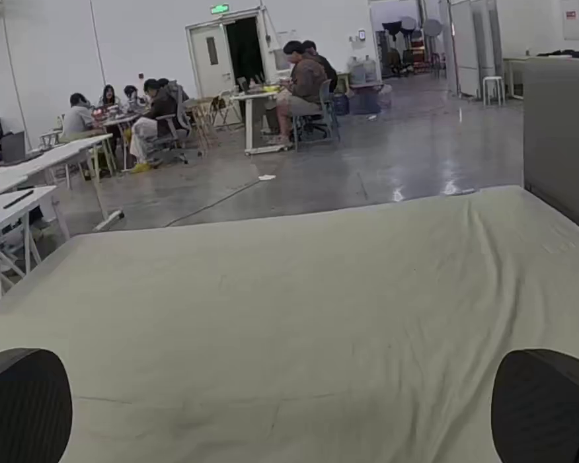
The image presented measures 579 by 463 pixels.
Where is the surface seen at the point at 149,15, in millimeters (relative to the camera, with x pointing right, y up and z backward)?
(-2708, 4044, -6010)

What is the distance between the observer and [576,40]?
5.056 metres

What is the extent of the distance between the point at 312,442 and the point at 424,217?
35.11 inches

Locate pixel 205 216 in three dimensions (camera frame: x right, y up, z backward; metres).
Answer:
(-0.665, 0.108, -2.952)

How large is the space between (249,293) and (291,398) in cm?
39.3

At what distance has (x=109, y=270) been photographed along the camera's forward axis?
1.238m

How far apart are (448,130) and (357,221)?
3609 millimetres

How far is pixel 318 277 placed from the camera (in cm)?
103.8

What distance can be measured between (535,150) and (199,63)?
6578mm

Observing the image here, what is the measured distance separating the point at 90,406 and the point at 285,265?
0.665 m

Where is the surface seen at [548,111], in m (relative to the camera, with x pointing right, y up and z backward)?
(0.875, 0.365, -1.025)

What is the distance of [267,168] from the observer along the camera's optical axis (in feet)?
12.974

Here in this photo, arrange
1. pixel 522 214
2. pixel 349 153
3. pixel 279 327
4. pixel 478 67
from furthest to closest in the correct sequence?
pixel 478 67 > pixel 349 153 > pixel 522 214 > pixel 279 327

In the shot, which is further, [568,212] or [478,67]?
[478,67]

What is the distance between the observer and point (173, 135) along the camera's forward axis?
4471mm

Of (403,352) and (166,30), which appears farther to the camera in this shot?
(166,30)

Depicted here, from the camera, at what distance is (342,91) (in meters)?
6.017

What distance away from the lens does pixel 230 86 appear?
664.9cm

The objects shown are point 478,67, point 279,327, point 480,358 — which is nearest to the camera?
point 480,358

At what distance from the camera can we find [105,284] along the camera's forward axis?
115.4 cm

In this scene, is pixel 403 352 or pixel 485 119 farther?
pixel 485 119

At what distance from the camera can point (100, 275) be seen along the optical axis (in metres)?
1.211

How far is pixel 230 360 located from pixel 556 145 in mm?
1163
